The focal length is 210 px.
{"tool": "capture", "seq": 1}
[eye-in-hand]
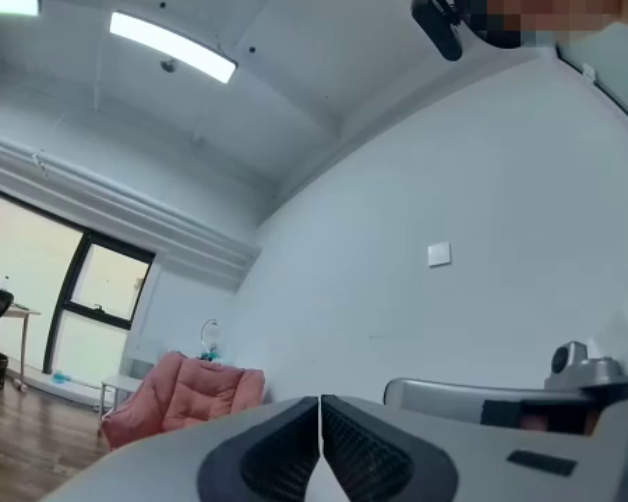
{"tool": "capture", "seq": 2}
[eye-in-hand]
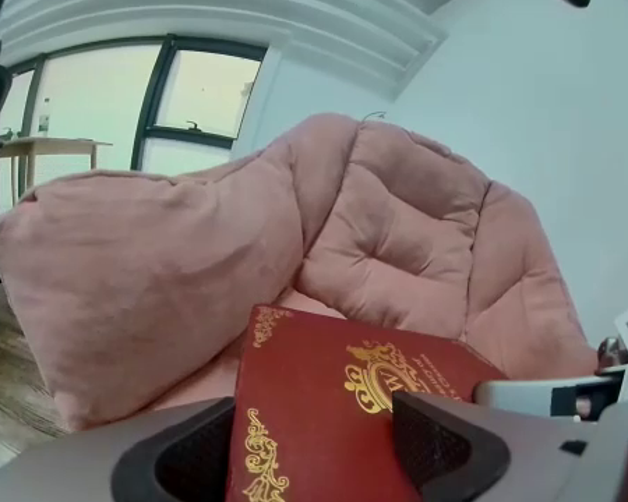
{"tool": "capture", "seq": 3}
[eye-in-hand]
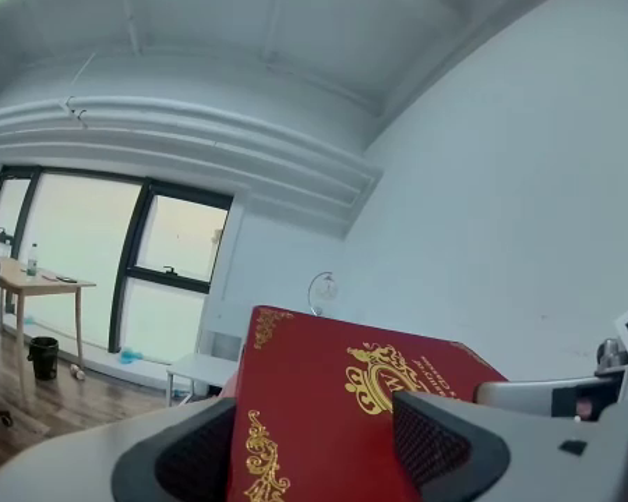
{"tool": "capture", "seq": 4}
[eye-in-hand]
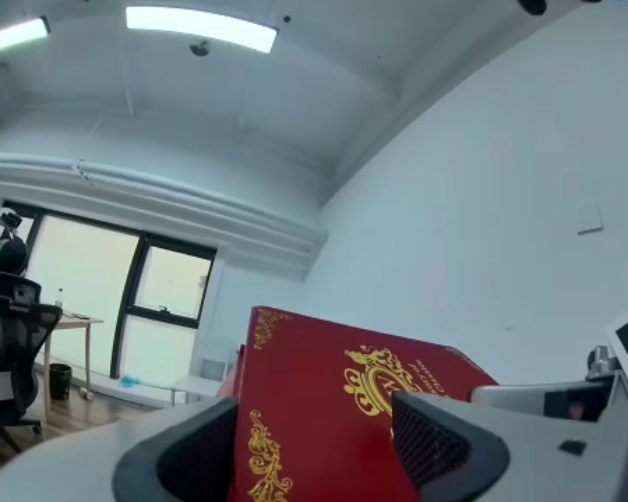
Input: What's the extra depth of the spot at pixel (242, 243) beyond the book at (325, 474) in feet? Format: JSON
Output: {"estimate_ft": 7.2}
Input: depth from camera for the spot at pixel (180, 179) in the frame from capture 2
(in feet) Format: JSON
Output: {"estimate_ft": 0.6}
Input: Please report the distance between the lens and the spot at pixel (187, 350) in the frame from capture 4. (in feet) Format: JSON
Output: {"estimate_ft": 6.3}
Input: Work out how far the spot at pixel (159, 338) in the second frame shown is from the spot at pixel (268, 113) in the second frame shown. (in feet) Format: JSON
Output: {"estimate_ft": 5.5}
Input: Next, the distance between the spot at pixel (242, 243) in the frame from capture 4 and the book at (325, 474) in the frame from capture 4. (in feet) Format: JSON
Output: {"estimate_ft": 7.7}
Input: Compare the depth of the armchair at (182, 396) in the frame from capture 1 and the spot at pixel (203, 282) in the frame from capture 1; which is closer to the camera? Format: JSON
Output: {"estimate": "armchair at (182, 396) in the frame from capture 1"}
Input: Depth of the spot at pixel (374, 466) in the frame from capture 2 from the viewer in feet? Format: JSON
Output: {"estimate_ft": 0.2}
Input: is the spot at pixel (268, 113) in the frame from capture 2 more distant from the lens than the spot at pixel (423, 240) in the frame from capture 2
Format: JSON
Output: {"estimate": true}
